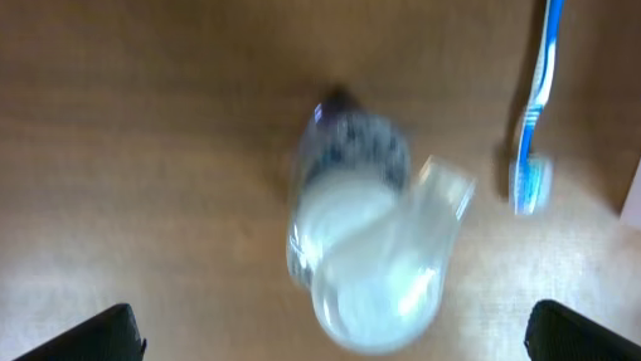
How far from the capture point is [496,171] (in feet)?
0.908

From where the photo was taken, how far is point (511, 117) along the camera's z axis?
0.267 m

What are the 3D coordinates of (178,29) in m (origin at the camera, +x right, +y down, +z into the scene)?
(-0.083, -0.089, 0.243)

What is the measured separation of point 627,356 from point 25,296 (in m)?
0.336

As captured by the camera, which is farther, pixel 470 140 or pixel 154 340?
pixel 154 340

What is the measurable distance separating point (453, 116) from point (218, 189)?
161 millimetres

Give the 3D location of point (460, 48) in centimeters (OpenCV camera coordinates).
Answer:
(8.8, -8.3, 25.3)

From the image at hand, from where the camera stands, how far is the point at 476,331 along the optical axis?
1.021 feet

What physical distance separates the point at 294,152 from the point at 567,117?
0.186 metres

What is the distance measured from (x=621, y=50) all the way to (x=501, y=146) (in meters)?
0.099

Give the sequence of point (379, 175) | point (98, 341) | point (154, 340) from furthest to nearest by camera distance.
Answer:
point (154, 340) → point (379, 175) → point (98, 341)

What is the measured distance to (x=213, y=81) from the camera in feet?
0.826

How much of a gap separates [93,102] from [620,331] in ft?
1.387

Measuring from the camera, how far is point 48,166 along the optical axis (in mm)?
260

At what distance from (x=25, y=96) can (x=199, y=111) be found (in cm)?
10.1

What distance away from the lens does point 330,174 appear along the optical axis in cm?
15.7

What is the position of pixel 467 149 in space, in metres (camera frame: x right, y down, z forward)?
(0.099, -0.021, 0.271)

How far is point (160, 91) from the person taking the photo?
0.826ft

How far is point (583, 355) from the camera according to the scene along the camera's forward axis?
0.073 m

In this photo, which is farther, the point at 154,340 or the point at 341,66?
the point at 154,340

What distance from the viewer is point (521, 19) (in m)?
0.250

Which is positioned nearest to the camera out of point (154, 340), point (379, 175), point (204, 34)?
point (379, 175)
